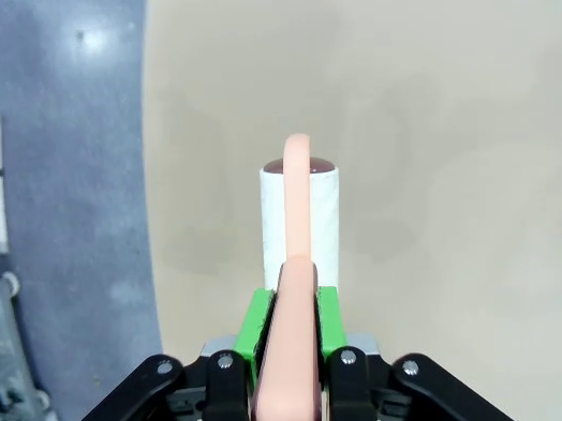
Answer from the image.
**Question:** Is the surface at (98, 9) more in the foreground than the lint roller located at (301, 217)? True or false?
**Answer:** false

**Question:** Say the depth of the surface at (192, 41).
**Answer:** 29.5 centimeters

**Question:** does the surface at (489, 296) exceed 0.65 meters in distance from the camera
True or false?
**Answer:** false

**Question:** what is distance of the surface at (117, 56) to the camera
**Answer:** 111.7 centimeters

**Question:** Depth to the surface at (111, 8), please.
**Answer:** 109.6 centimeters

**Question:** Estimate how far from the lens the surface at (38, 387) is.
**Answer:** 124.3 centimeters

